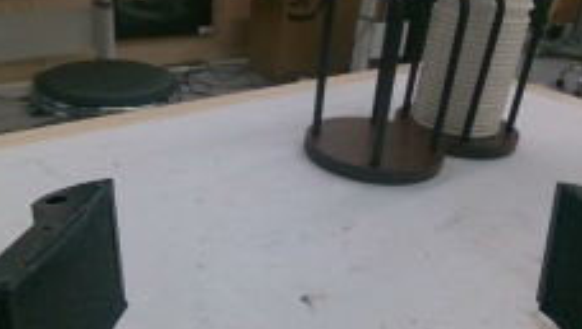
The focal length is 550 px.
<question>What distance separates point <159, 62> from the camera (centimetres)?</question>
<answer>283.1 cm</answer>
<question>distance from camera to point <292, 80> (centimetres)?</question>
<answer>282.8 cm</answer>
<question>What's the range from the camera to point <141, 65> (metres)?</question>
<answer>1.359 m</answer>
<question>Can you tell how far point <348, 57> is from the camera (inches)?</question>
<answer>110.6 in</answer>
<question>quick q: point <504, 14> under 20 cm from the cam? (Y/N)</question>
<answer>N</answer>
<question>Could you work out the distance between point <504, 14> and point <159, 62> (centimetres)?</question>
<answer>258.9 cm</answer>
